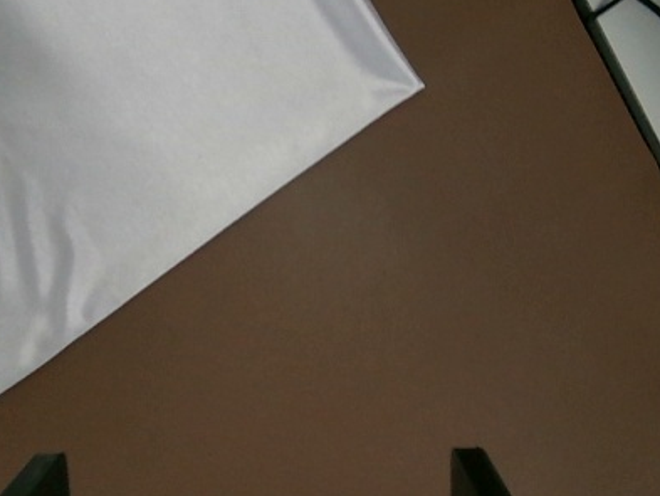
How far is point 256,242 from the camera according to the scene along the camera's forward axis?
594 millimetres

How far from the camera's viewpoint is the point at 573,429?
72.6cm

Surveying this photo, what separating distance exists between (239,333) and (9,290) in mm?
204

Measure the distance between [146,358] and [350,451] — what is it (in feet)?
0.741

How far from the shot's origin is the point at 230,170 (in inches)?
22.48

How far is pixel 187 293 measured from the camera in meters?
0.587

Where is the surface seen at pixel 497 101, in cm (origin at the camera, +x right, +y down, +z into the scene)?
(16.0, -14.0, 62.2)

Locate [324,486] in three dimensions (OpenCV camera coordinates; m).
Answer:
(-0.006, 0.241, 0.666)

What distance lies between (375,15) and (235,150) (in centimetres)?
17.2

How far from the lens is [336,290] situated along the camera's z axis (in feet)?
2.044

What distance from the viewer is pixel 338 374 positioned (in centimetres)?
64.3

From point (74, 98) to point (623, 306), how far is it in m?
0.587

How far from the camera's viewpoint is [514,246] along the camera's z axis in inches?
25.97

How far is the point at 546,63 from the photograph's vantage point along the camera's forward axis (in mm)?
626

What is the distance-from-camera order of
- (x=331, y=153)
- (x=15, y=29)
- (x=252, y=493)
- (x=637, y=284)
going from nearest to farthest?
(x=15, y=29), (x=331, y=153), (x=252, y=493), (x=637, y=284)

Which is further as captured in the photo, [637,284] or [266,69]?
[637,284]

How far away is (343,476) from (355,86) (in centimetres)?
38.7

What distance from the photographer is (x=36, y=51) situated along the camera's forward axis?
511 mm

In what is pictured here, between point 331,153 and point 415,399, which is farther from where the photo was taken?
point 415,399

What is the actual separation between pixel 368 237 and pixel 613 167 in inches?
10.54

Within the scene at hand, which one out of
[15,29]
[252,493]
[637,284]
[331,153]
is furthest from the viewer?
[637,284]

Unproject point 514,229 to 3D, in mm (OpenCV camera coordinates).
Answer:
(184, -19, 656)

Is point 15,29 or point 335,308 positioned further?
point 335,308
